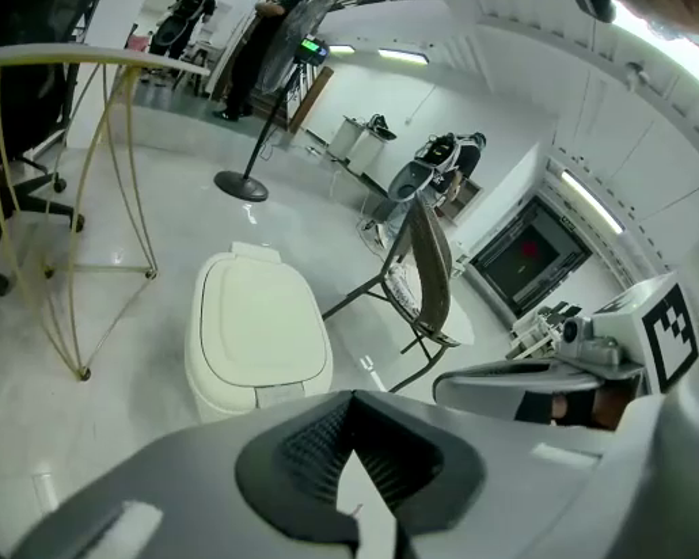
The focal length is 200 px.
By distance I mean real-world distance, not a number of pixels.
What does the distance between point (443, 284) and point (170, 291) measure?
0.885m

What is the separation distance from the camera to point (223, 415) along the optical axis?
0.616 ft

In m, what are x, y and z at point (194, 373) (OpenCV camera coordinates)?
(-0.181, 0.107, 0.191)

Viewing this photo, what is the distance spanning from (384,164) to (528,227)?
4213 mm

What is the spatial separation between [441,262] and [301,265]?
855 millimetres

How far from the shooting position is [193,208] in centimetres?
94.1

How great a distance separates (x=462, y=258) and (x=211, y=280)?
3314mm

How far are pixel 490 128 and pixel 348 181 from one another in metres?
2.220

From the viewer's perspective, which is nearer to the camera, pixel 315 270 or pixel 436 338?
pixel 436 338

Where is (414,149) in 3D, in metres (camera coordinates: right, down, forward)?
(1.043, -2.125, 2.960)

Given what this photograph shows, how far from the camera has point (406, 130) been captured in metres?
3.029

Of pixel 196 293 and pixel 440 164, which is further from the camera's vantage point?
pixel 440 164

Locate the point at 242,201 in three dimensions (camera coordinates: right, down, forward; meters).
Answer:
(-0.724, -0.535, 1.264)

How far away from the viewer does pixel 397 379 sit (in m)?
0.932

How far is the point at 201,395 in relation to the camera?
0.605 feet

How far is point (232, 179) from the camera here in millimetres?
1320

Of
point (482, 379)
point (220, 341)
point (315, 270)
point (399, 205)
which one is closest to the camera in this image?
point (482, 379)

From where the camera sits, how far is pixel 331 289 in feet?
3.846

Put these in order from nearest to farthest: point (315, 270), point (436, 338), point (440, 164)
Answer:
point (436, 338) → point (315, 270) → point (440, 164)

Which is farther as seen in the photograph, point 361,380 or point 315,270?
point 315,270

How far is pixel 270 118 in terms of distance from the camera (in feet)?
3.627

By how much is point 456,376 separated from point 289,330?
0.250 meters

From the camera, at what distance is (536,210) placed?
3.949 m
